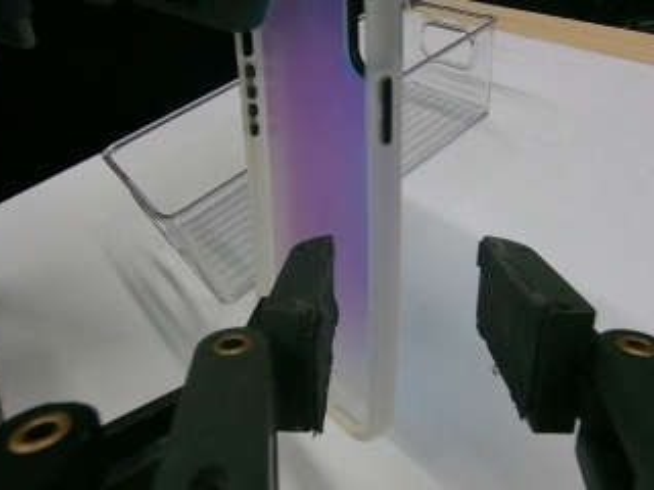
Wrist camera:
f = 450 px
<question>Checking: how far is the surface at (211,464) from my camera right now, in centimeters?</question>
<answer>5.0 centimeters.</answer>
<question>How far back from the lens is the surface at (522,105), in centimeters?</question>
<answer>33.8 centimeters.</answer>
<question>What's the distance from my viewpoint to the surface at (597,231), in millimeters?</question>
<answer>240 millimeters.</answer>
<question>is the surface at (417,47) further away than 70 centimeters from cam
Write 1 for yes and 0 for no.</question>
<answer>0</answer>
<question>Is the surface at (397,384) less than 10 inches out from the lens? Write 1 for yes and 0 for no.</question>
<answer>1</answer>
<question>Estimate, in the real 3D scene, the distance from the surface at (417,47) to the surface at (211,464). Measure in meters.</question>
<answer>0.382 meters.</answer>
